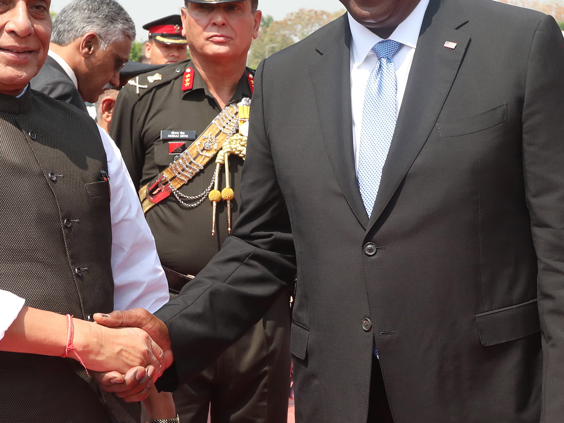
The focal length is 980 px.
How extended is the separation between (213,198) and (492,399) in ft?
6.02

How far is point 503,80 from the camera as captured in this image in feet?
7.67

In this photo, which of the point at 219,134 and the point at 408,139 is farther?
the point at 219,134

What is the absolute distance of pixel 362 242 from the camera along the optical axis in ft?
7.80

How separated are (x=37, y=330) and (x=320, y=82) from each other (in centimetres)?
98

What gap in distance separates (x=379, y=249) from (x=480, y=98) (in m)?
0.43

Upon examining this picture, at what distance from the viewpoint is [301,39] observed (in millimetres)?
2648

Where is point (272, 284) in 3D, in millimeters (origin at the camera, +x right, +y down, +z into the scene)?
(-28, 211, 2824)

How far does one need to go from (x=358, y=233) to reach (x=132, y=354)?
62 centimetres

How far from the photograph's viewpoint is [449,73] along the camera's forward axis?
2397 millimetres

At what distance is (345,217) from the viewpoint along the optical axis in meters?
2.41

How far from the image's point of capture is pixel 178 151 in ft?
13.4

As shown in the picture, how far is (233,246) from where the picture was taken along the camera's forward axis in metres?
2.83

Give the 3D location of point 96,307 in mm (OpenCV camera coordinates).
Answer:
(-458, 237, 2400)

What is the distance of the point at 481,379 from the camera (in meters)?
2.36

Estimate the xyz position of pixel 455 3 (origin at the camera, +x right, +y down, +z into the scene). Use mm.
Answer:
(446, -537, 2546)

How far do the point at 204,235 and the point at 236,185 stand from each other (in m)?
0.25

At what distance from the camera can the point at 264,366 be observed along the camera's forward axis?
387 centimetres

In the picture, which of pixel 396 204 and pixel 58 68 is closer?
pixel 396 204

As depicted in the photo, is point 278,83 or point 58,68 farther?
point 58,68

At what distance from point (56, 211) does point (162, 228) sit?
5.59 feet
